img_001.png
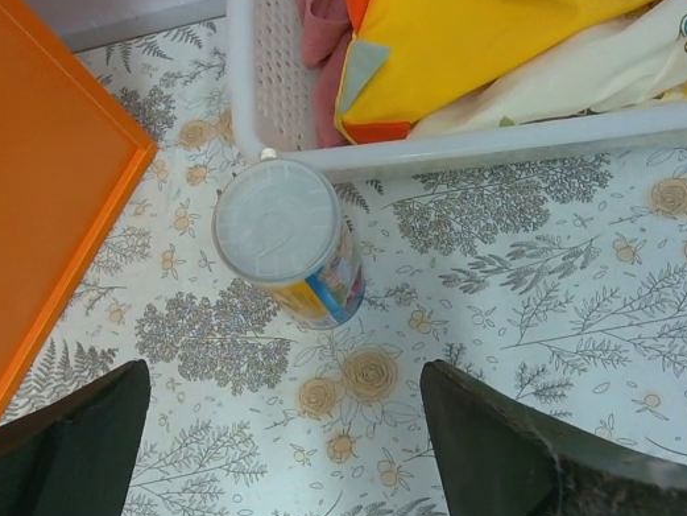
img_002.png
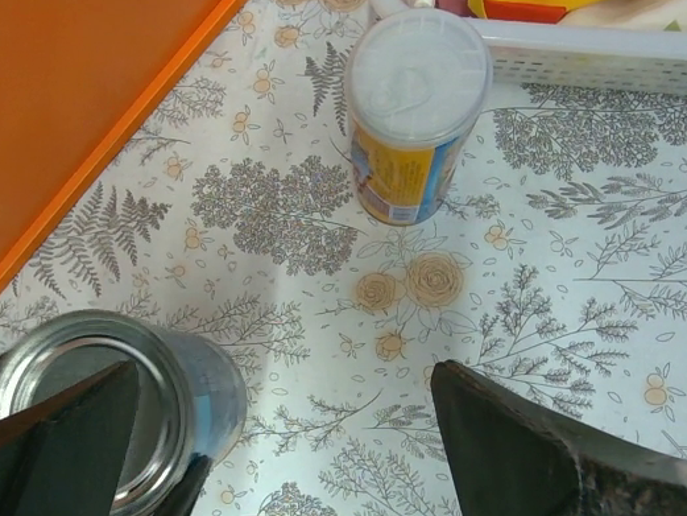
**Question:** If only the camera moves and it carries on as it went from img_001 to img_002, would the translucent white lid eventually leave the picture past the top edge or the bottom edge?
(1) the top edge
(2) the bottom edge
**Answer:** 1

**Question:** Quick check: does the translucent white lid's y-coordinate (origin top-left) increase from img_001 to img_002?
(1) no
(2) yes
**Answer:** 1

